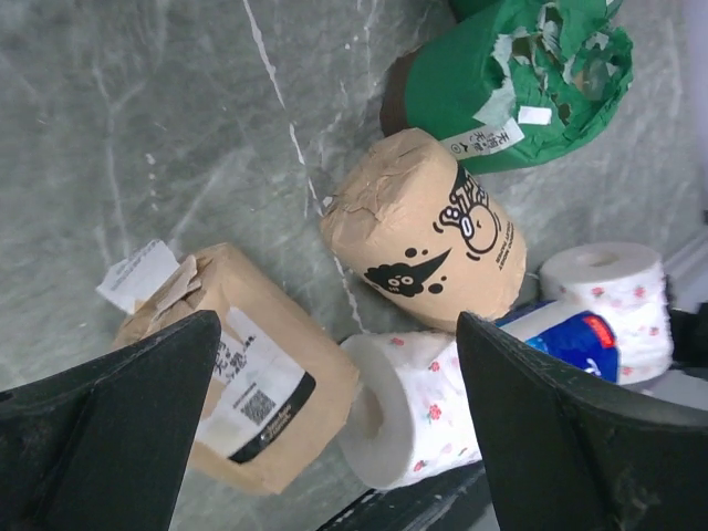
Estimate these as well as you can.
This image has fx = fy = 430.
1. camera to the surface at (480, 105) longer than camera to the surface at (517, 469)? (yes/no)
Yes.
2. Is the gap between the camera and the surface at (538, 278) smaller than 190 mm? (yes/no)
No.
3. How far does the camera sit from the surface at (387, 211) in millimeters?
260
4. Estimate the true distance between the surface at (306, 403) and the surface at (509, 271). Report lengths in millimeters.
172
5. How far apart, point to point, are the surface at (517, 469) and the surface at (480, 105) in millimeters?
219
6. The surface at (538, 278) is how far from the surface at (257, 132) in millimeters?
334
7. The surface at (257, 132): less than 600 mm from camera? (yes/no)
Yes.
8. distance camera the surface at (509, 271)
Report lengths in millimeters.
312
